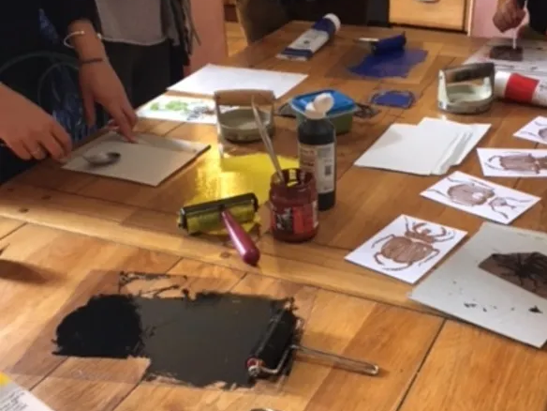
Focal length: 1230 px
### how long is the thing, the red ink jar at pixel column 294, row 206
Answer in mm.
93 mm

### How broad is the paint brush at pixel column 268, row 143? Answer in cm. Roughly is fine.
1 cm

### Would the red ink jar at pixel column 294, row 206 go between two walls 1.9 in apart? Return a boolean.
false

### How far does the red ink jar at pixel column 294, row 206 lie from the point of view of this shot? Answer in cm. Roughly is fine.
152 cm

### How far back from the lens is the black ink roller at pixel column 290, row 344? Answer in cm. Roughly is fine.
135 cm

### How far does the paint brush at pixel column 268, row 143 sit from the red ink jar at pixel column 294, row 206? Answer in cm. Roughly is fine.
9 cm

